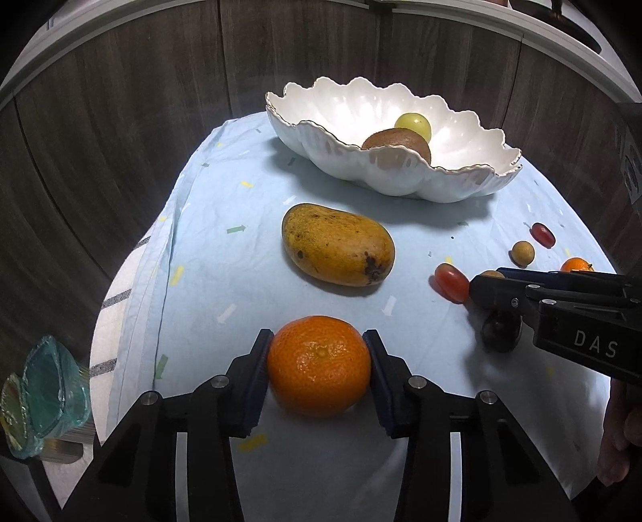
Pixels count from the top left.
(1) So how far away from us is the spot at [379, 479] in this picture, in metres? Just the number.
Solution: 0.081
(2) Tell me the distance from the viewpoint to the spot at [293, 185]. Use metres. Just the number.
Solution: 0.213
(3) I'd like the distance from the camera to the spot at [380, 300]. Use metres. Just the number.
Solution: 0.143
